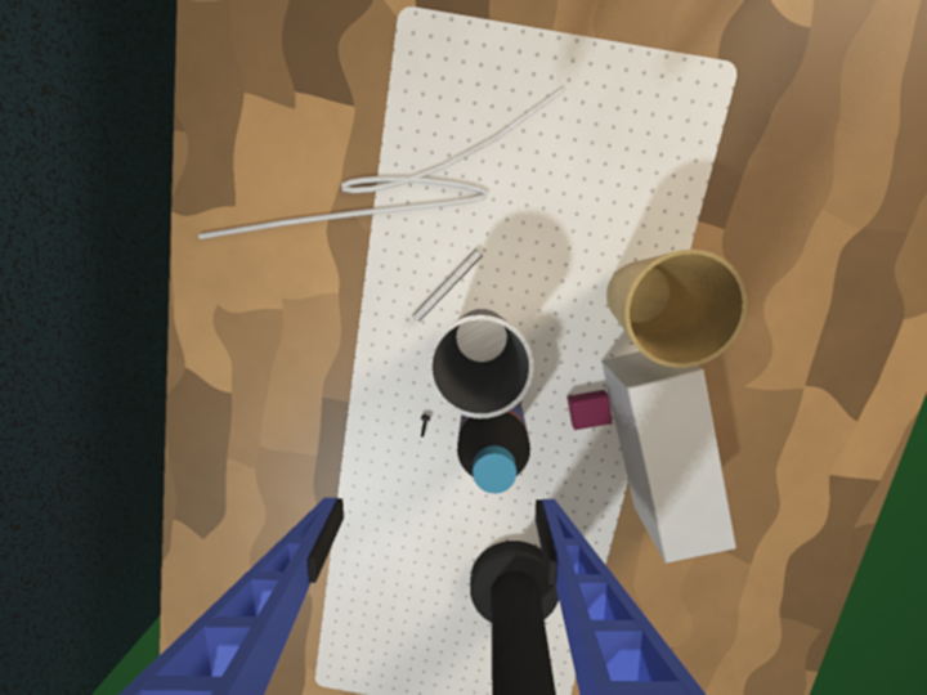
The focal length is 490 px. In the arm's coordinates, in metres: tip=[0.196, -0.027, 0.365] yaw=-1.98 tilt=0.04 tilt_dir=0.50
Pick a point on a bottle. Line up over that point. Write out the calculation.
Bottle: pixel (495, 448)
Spot straight below the gripper: (469, 333)
Error right in the picture ~ 0.021 m
Error up in the picture ~ -0.059 m
Picture right, in the arm's axes = (cos(yaw), sin(yaw)) = (cos(-1.98), sin(-1.98)) = (-0.398, -0.917)
Picture up, in the arm's axes = (-sin(yaw), cos(yaw)) = (0.917, -0.398)
Move = error right * picture right + error up * picture up = 0.021 * (-0.398, -0.917) + (-0.059) * (0.917, -0.398) = (-0.062, 0.004) m
Target = tip + move = (0.196, -0.027) + (-0.062, 0.004) = (0.134, -0.023) m
Distance to move = sqrt((-0.062)**2 + 0.004**2) = 0.062 m
Lined up before the move (within 0.02 m)? 0.062 >= 0.02, so no
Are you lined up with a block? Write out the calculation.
Block: pixel (590, 409)
Spot straight below the gripper: (469, 333)
Error right in the picture ~ 0.110 m
Error up in the picture ~ -0.067 m
Picture right, in the arm's axes = (cos(yaw), sin(yaw)) = (cos(-1.98), sin(-1.98)) = (-0.398, -0.917)
Picture up, in the arm's axes = (-sin(yaw), cos(yaw)) = (0.917, -0.398)
Move = error right * picture right + error up * picture up = 0.110 * (-0.398, -0.917) + (-0.067) * (0.917, -0.398) = (-0.105, -0.074) m
Target = tip + move = (0.196, -0.027) + (-0.105, -0.074) = (0.091, -0.101) m
Distance to move = sqrt((-0.105)**2 + (-0.074)**2) = 0.128 m
Lined up (within 0.02 m)? 0.128 >= 0.02, so no
